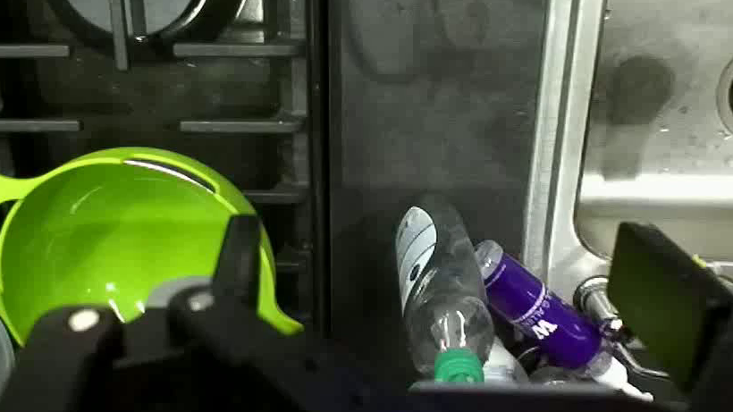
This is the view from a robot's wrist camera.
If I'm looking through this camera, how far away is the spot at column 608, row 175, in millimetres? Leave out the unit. 588
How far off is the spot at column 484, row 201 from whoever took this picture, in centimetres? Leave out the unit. 59.4
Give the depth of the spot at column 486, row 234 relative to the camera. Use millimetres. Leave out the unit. 606
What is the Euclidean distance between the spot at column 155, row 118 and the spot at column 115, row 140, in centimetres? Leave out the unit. 3.9
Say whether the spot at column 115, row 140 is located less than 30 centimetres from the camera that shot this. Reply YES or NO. NO
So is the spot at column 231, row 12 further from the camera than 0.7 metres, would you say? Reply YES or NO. NO
